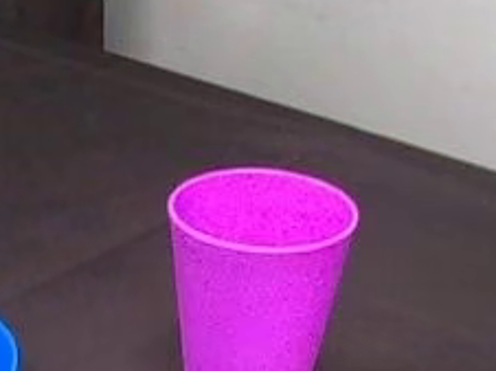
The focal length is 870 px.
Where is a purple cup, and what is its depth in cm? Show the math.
Position in the image: (255, 273)
Endpoints: (175, 275), (327, 321)
Apparent span = sqrt((327 - 175)^2 + (321 - 275)^2) = 159 px
True span: about 5.3 cm
Depth = focal length * true span / apparent span = 870 * 5.3 / 159 = 29.0 cm
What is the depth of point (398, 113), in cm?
84.7
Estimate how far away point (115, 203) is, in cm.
47.8
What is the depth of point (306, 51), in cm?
90.2
